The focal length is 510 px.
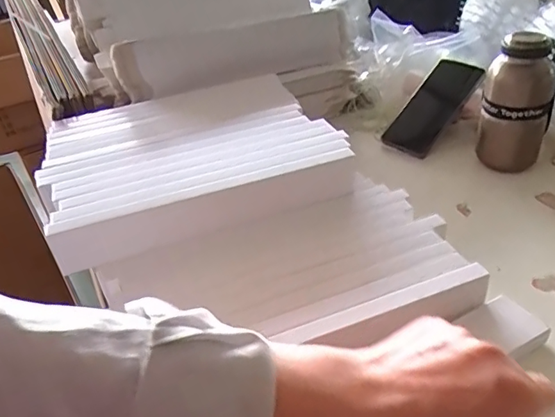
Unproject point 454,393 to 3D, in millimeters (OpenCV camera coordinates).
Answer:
(92, 96, 266)

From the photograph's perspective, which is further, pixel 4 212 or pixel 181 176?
pixel 4 212

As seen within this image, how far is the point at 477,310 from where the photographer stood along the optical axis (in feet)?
1.484

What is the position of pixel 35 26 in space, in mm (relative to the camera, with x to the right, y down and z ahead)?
(-422, -317, 894)

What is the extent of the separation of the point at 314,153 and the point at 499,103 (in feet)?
0.806

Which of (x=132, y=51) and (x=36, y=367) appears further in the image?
(x=132, y=51)

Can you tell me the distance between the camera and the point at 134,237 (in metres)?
0.504

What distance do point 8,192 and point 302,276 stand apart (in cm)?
79.4

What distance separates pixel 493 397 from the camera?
0.858 feet

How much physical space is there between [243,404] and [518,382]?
143 millimetres

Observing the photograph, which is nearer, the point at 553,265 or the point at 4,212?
the point at 553,265

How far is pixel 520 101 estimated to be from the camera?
0.593m

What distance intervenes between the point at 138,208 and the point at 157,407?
10.31 inches

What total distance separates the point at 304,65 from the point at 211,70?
0.144 m

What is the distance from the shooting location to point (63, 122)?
0.653 meters

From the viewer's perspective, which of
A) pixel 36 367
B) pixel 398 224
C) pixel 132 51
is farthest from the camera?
pixel 132 51

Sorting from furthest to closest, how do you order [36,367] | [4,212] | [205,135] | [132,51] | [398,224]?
[4,212]
[132,51]
[205,135]
[398,224]
[36,367]

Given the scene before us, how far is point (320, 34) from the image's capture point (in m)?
0.772

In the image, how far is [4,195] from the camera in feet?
3.389

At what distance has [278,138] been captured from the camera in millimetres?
566

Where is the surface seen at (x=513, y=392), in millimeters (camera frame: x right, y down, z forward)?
(121, 94, 263)

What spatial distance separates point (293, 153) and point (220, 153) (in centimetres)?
8.0

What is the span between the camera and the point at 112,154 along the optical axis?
58.4 centimetres
